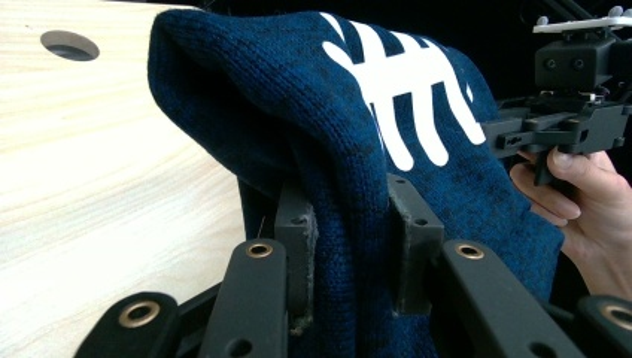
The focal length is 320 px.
From the camera's viewpoint, the farther of the sweater located at (358, 149) and the point at (599, 223) is the point at (599, 223).
The 3D distance between the point at (127, 33) and the point at (568, 103) comes to 46.8 cm.
Comparing the point at (568, 103) with the point at (15, 124), the object at greater depth is the point at (15, 124).
The depth of the point at (69, 39) exceeds that of the point at (459, 211) by 20.6 cm.
Of the two, the point at (352, 41) and the point at (127, 33), the one nearest the camera is the point at (352, 41).
